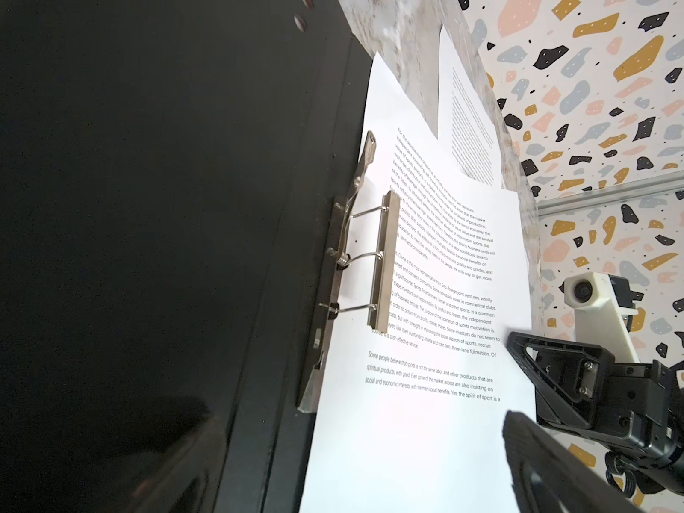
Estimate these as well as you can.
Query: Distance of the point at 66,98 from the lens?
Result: 7.8 cm
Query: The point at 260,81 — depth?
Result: 12.2 cm
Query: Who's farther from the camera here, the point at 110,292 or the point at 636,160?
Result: the point at 636,160
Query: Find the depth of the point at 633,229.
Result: 61.7 cm
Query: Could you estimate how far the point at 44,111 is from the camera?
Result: 7.5 cm
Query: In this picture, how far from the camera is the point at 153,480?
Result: 6.7 cm
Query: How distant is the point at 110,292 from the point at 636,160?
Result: 86.7 cm
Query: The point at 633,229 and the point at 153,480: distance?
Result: 91.2 cm
